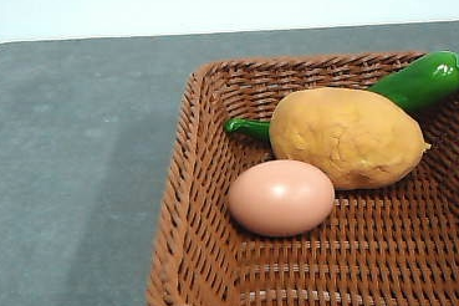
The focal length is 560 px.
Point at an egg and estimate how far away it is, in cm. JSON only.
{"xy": [281, 197], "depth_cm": 30.3}
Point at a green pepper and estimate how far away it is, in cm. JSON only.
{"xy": [428, 78], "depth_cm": 36.7}
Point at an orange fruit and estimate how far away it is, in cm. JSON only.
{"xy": [347, 134], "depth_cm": 32.6}
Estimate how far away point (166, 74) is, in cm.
59.6
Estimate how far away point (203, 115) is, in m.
0.363
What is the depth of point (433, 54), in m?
0.376
